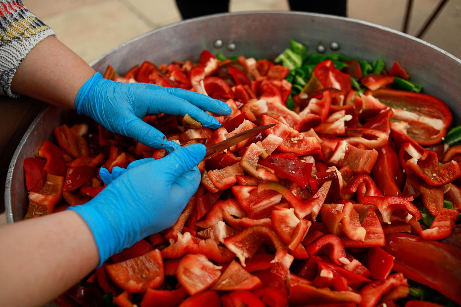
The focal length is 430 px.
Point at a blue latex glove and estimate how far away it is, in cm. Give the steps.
Pixel: (141, 104)
Opposite edges: (76, 101), (228, 114)
Span in the image = √((228 − 76)² + (114 − 101)²) = 153 px
Real span ≈ 19.2 cm
Distance = focal length × real span / span in the image = 430 × 19.2 / 153 = 54.0 cm
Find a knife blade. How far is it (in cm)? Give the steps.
Pixel: (235, 140)
Opposite edges: (204, 156), (273, 123)
Span in the image = √((273 − 204)² + (156 − 123)²) = 76 px
Real span ≈ 8.5 cm
Distance = focal length × real span / span in the image = 430 × 8.5 / 76 = 48.1 cm
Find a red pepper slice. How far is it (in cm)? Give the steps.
Pixel: (417, 109)
Opposite edges: (379, 89), (445, 132)
Span in the image = √((445 − 379)² + (132 − 89)²) = 79 px
Real span ≈ 10.9 cm
Distance = focal length × real span / span in the image = 430 × 10.9 / 79 = 59.3 cm
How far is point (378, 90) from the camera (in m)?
0.629
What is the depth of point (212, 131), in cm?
52.6
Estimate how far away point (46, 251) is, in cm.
38.7
